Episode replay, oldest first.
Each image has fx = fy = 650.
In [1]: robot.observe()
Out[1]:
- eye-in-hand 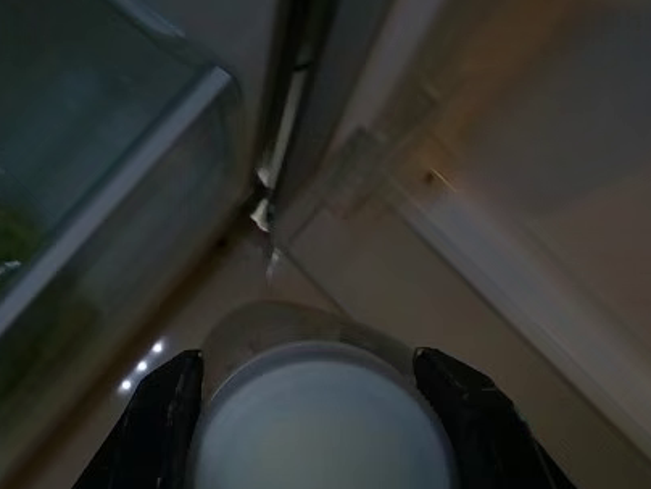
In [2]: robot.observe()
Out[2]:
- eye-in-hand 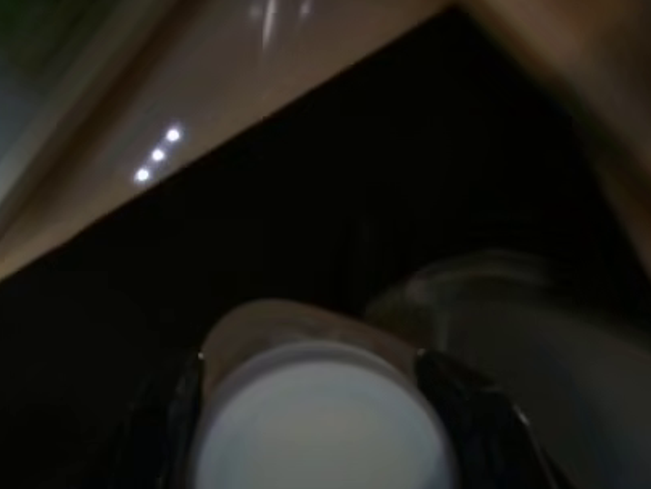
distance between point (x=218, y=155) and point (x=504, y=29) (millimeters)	270
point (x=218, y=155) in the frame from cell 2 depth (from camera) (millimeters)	550
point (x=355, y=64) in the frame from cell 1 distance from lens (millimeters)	291
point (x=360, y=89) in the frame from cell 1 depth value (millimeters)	299
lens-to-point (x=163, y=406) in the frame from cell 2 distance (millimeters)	85
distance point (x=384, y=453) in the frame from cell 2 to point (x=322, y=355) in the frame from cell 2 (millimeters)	15
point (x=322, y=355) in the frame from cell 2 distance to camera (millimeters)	87
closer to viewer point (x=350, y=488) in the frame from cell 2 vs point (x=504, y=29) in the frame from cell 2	point (x=350, y=488) in the frame from cell 2
